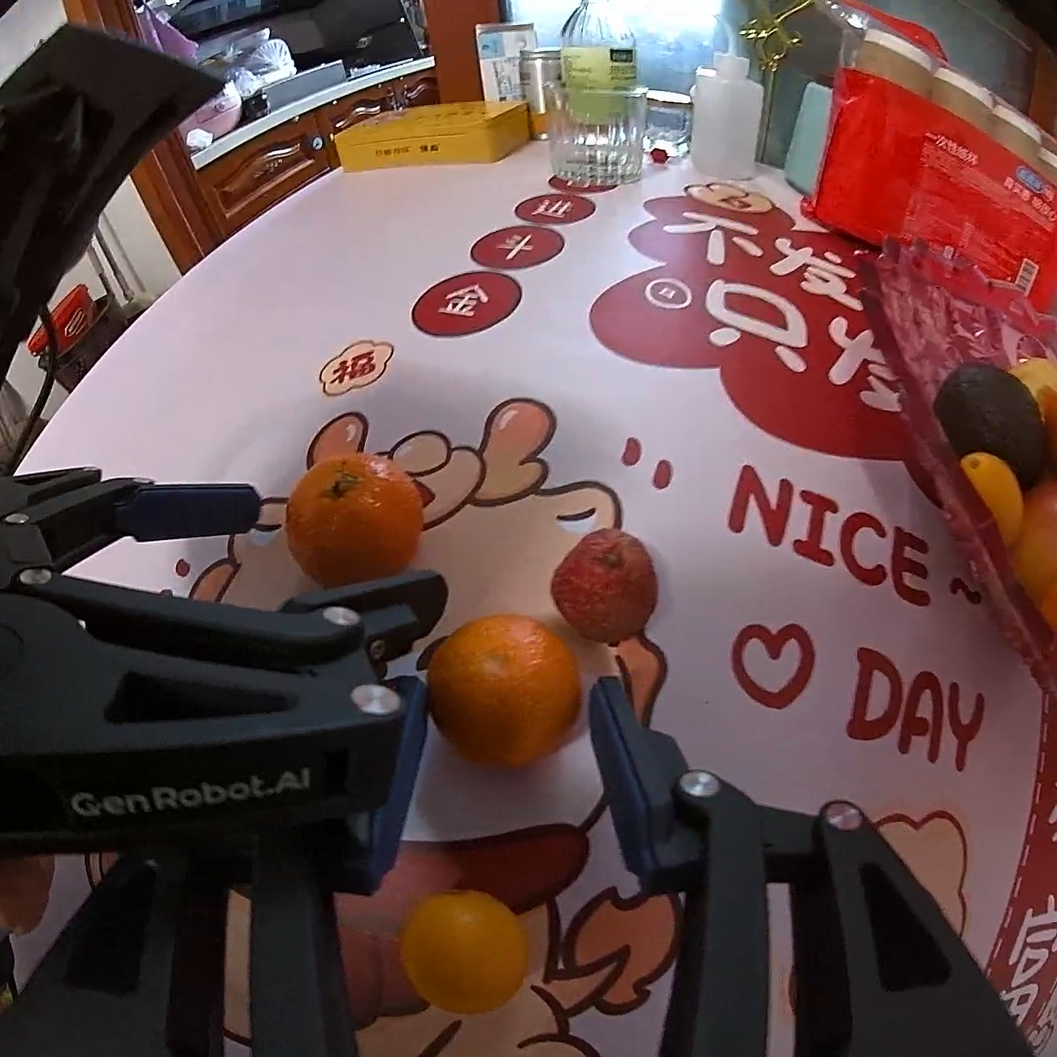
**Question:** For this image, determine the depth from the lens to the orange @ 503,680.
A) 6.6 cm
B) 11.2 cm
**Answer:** B

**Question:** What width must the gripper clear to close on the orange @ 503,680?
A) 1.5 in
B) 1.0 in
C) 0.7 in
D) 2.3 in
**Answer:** A

